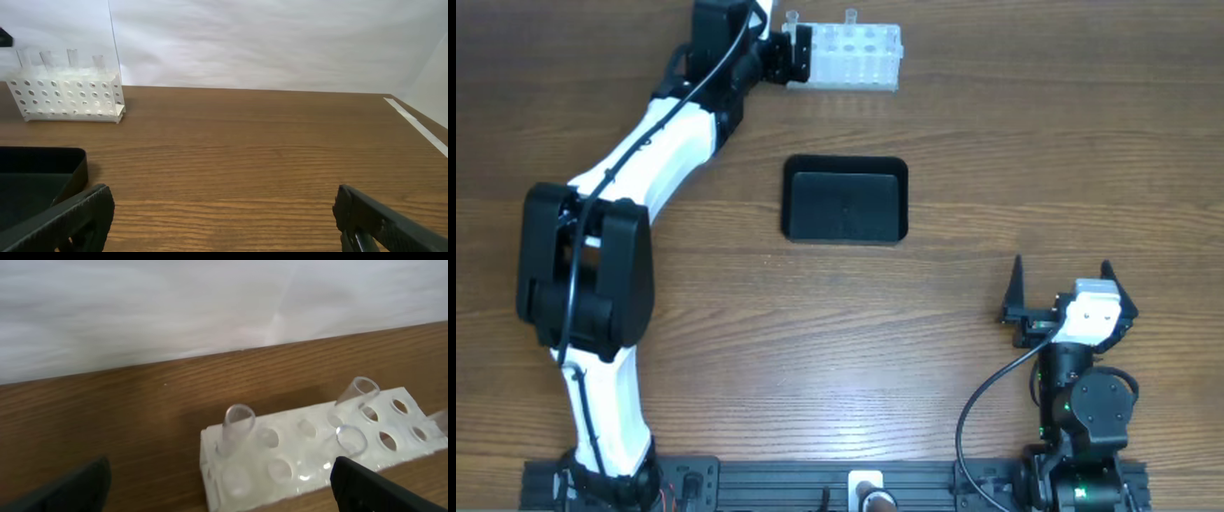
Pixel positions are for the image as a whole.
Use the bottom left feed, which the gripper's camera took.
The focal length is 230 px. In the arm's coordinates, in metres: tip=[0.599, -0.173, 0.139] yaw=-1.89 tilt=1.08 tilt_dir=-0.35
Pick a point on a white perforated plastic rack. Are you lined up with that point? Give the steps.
White perforated plastic rack: pixel (307, 449)
Spot straight below the gripper: (213, 492)
Gap right in the picture ≈ 0.065 m
Gap up in the picture ≈ 0.031 m
Picture right, in the arm's axes = (cos(yaw), sin(yaw)) = (cos(-1.89), sin(-1.89)) = (-0.314, -0.949)
Picture up, in the arm's axes = (-sin(yaw), cos(yaw)) = (0.949, -0.314)
Move = gap right × picture right + gap up × picture up = 0.065 × (-0.314, -0.949) + 0.031 × (0.949, -0.314) = (0.009, -0.071) m
Goal = tip + move = (0.599, -0.173) + (0.009, -0.071) = (0.608, -0.244) m
Distance to move = √(0.009² + (-0.071)²) = 0.072 m
Lined up (within 0.02 m)? 0.072 ≥ 0.02, so no
